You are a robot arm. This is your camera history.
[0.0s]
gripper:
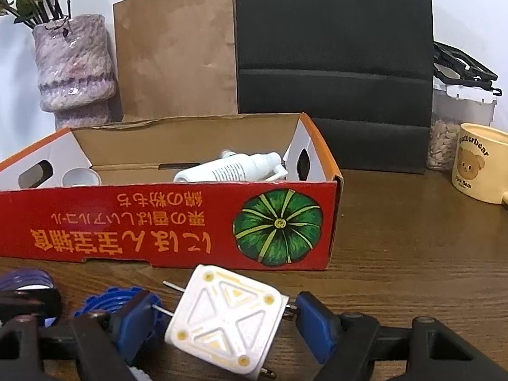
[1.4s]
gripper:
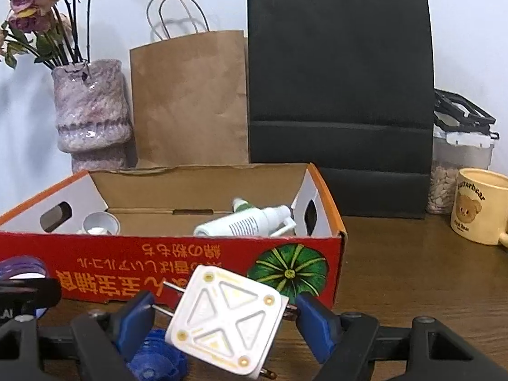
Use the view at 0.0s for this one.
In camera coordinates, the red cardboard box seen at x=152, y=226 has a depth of 0.23 m.
